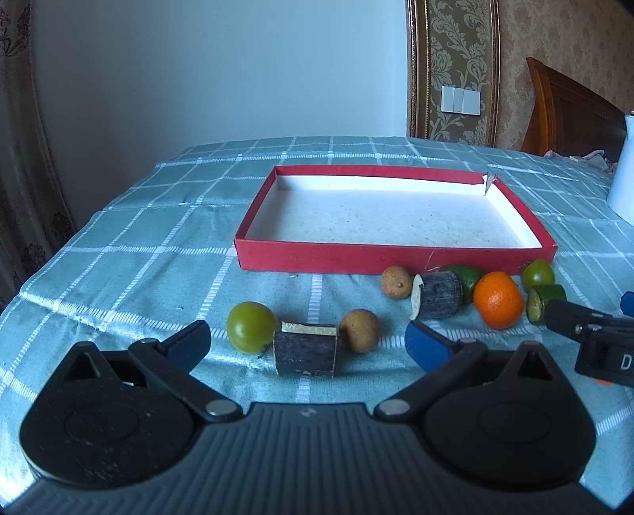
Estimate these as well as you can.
The estimated distance from the bench located at (x=119, y=246) to the dark block located at (x=305, y=353) is 29.2cm.
Seen from the camera, the point at (x=394, y=113) lies at a depth of 88.0cm.
From the viewpoint of this photo, the dark block located at (x=305, y=353) is 15.6cm away.
The camera is separated from the bench located at (x=119, y=246) by 31.7cm.
In the real scene, the point at (x=394, y=113) and the point at (x=120, y=419) are separated by 102.0cm, point to point.
